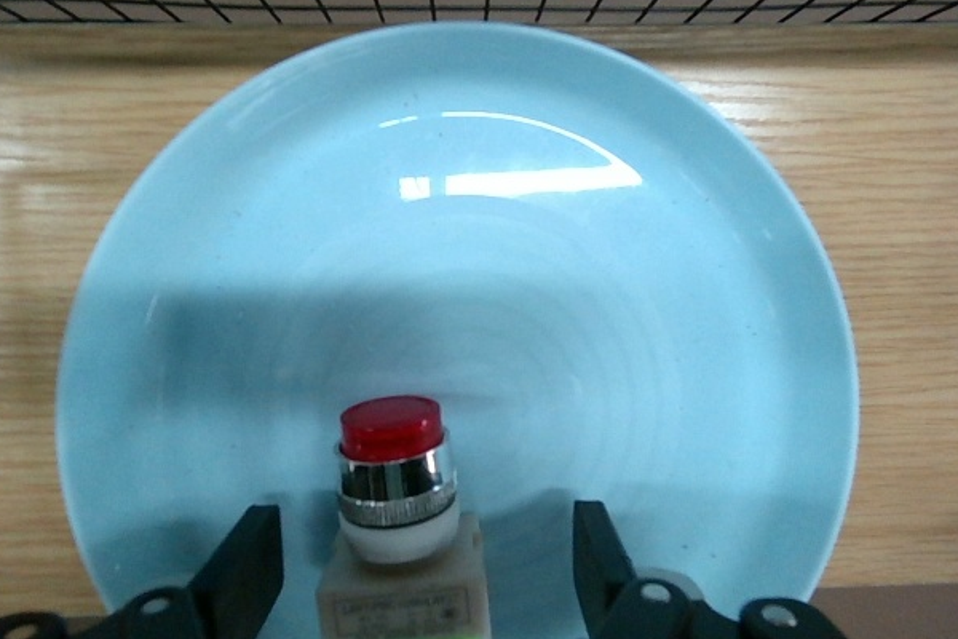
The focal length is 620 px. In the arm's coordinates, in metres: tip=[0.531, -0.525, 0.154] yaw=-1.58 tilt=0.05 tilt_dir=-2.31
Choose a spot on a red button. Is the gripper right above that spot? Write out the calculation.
Red button: at (396, 518)
Spot straight below the gripper: (429, 526)
Gap right in the image ≈ -0.006 m
Gap up in the image ≈ 0.016 m
Image right, in the arm's axes = (cos(yaw), sin(yaw)) = (cos(-1.58), sin(-1.58)) = (-0.009, -1.000)
Image up, in the arm's axes = (-sin(yaw), cos(yaw)) = (1.000, -0.009)
Move = gap right * image right + gap up * image up = -0.006 * (-0.009, -1.000) + 0.016 * (1.000, -0.009) = (0.016, 0.006) m
New position = tip + move = (0.531, -0.525) + (0.016, 0.006) = (0.547, -0.519) m
Length of the move = sqrt(0.016^2 + 0.006^2) = 0.017 m
Lined up (within 0.02 m)? 0.017 < 0.02, so yes
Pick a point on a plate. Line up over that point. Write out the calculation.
Plate: at (623, 318)
Spot straight below the gripper: (429, 526)
Gap right in the image ≈ 0.053 m
Gap up in the image ≈ 0.054 m
Image right, in the arm's axes = (cos(yaw), sin(yaw)) = (cos(-1.58), sin(-1.58)) = (-0.009, -1.000)
Image up, in the arm's axes = (-sin(yaw), cos(yaw)) = (1.000, -0.009)
Move = gap right * image right + gap up * image up = 0.053 * (-0.009, -1.000) + 0.054 * (1.000, -0.009) = (0.054, -0.053) m
New position = tip + move = (0.531, -0.525) + (0.054, -0.053) = (0.585, -0.578) m
Length of the move = sqrt(0.054^2 + (-0.053)^2) = 0.076 m
Lined up already (within 0.02 m)? 0.076 >= 0.02, so no
